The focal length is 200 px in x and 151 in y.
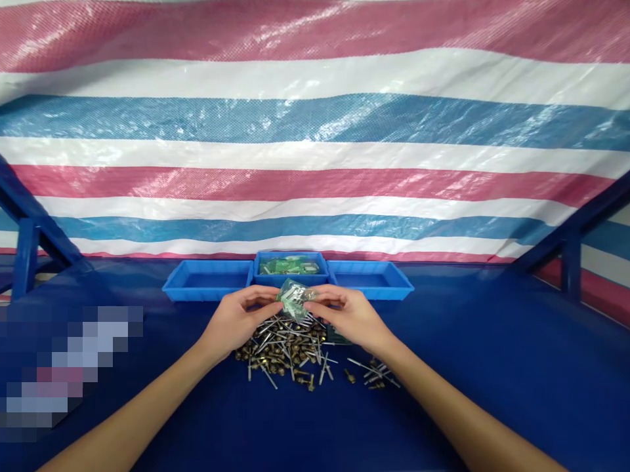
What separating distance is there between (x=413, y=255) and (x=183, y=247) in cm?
56.8

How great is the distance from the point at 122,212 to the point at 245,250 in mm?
266

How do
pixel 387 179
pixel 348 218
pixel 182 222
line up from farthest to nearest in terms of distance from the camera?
pixel 348 218
pixel 387 179
pixel 182 222

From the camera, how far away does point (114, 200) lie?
0.33m

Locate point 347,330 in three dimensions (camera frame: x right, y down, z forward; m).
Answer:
(0.039, 0.153, 0.264)

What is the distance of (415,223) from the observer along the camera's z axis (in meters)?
0.49

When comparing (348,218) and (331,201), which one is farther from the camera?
(348,218)

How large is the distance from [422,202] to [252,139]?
368 mm

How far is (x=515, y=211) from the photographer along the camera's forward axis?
1.764 ft

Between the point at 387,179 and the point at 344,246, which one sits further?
the point at 344,246

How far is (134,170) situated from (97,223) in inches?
7.55

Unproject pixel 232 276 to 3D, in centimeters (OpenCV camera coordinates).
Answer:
(-17.7, 11.3, 41.3)

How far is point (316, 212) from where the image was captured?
16.76 inches

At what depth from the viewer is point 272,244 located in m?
0.48

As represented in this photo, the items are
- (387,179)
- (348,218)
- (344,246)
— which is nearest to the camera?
(387,179)

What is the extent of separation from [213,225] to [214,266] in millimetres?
115

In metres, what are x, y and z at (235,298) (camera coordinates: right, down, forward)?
(-0.109, 0.112, 0.267)

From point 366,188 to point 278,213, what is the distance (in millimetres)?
183

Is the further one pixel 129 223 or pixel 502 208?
pixel 502 208

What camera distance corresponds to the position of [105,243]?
0.39 metres

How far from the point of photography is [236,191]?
331 millimetres

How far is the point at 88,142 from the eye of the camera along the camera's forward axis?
0.27m

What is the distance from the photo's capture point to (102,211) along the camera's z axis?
33.9cm
